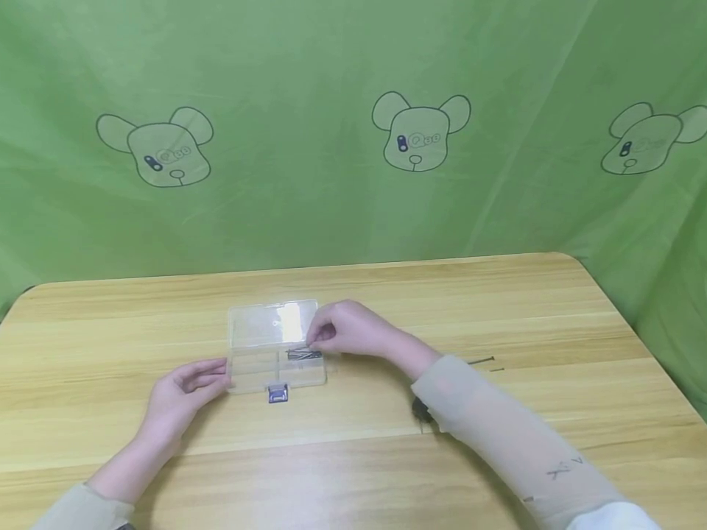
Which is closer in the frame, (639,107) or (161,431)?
(161,431)

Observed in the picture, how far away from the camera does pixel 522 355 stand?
54.1 cm

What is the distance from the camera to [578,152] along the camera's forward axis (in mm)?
515

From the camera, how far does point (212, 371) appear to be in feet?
1.60

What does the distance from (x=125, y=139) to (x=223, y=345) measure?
0.33 metres

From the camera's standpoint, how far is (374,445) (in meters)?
0.45

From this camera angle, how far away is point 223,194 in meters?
0.50

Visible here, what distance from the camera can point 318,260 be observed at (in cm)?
64.8

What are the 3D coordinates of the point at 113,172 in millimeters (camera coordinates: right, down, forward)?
(-300, -129, 435)

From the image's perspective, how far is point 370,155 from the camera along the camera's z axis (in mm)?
475

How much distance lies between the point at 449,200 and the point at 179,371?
0.47m

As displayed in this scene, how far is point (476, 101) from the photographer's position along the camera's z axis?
0.43 m

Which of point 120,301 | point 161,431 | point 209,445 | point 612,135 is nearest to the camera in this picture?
point 161,431

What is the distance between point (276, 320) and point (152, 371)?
186 mm

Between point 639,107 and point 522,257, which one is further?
point 522,257

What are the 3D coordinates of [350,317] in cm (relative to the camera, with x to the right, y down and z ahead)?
(-0.3, 7.4, 45.6)

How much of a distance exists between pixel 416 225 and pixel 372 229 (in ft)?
0.24

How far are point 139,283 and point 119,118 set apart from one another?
1.038 feet

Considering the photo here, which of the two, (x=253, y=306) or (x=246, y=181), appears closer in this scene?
(x=246, y=181)

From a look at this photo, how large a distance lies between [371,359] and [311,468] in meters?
0.17

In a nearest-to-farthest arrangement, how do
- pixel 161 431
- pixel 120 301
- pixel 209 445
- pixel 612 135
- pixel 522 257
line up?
pixel 161 431 < pixel 209 445 < pixel 612 135 < pixel 120 301 < pixel 522 257

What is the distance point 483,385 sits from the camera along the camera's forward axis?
373mm

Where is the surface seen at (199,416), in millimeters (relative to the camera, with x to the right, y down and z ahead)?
(-201, 220, 462)
